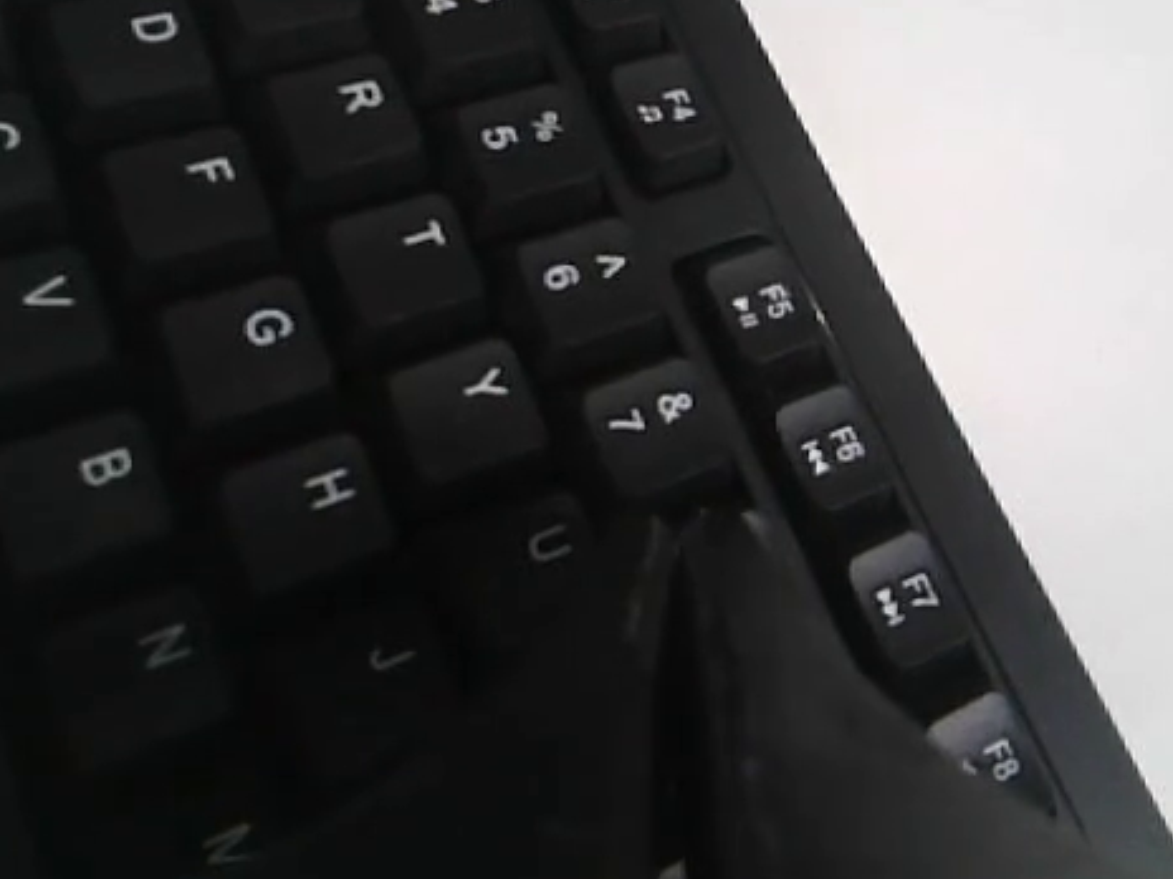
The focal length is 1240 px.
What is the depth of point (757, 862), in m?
0.060
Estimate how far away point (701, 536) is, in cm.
11.0
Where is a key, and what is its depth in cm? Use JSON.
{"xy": [79, 491], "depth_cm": 12.1}
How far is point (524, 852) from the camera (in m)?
0.060
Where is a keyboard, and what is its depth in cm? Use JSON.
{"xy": [352, 226], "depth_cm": 13.8}
